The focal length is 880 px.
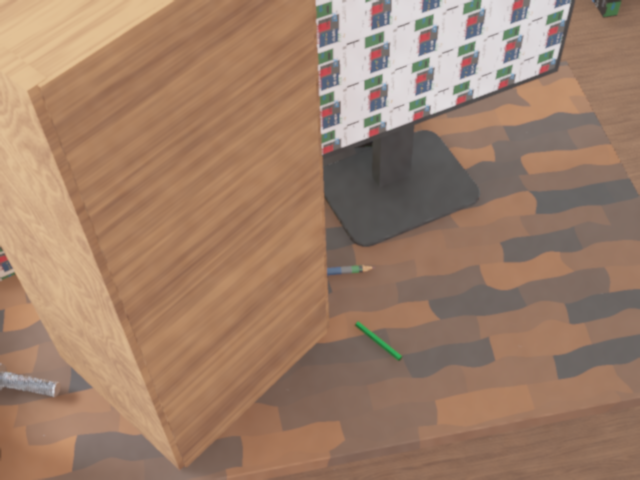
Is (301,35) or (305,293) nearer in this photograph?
(301,35)

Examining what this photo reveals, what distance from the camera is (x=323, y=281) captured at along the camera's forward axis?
1.112 meters

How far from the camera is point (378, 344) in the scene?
1.197m

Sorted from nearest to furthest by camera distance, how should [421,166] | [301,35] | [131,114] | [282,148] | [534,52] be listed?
1. [131,114]
2. [301,35]
3. [282,148]
4. [534,52]
5. [421,166]

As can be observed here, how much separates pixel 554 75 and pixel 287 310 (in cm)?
72.1

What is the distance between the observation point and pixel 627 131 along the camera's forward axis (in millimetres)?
2485

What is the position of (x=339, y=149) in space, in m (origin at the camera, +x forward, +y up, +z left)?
(1.232, 0.127, -0.027)

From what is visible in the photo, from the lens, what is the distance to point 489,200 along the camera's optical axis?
1348 millimetres

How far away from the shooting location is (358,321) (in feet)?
3.988

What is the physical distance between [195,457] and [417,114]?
560mm

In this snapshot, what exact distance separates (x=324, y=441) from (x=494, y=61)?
57.5cm

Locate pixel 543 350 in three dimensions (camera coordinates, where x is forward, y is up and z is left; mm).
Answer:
(1189, -150, -303)

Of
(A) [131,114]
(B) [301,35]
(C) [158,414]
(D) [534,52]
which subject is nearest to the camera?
(A) [131,114]

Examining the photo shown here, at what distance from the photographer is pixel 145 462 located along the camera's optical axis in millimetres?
1110

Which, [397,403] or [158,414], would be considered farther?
[397,403]

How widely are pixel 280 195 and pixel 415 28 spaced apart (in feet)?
1.137

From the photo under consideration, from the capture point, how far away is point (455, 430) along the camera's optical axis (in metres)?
1.123

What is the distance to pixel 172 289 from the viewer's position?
85.1 centimetres

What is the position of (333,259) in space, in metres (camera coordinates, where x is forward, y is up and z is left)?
(1.290, -0.029, -0.020)

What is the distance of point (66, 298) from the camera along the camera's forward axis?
36.49 inches

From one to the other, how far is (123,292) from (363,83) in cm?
50.0

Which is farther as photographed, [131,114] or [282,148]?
[282,148]

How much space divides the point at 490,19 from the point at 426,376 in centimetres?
48.3
